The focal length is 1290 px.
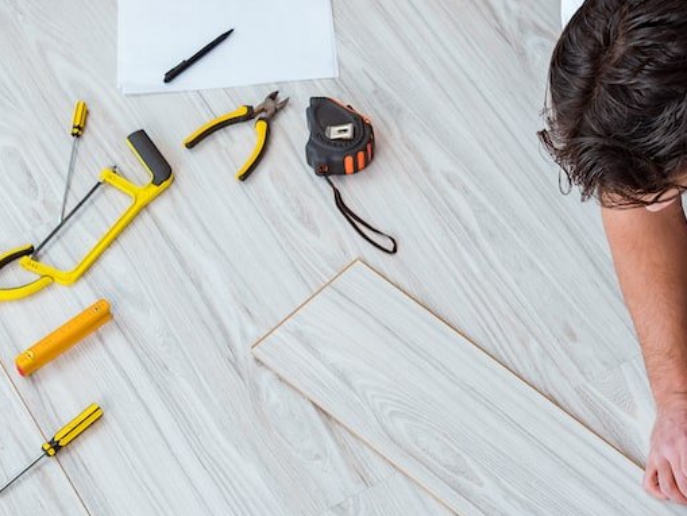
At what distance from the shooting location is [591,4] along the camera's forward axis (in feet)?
4.65

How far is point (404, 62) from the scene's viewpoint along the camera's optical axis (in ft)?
8.21

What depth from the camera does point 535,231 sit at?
2307 millimetres

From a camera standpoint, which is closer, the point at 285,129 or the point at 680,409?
the point at 680,409

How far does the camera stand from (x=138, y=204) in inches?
92.8

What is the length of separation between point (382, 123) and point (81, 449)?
80 cm

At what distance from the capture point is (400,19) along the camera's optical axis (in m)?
2.55

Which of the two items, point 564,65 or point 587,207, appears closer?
point 564,65

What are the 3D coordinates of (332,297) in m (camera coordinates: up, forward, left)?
(-0.07, 2.25, 0.02)

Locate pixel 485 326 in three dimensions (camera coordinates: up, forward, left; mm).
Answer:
(-118, 2225, -246)

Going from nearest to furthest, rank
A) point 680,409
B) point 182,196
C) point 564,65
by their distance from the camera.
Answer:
1. point 564,65
2. point 680,409
3. point 182,196

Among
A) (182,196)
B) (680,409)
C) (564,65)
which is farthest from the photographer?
(182,196)

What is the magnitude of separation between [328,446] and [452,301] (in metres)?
0.33

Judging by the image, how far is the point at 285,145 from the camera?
7.94 ft

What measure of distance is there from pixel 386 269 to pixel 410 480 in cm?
39

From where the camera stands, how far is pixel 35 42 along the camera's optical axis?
8.50 ft

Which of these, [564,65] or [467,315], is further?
[467,315]

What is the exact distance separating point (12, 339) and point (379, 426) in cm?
65

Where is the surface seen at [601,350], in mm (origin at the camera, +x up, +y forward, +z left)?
(-158, 2175, -440)

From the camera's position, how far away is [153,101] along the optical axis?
249 cm

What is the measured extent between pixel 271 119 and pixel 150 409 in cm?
60

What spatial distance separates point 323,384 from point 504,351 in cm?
31

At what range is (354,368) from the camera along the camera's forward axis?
2.18 meters
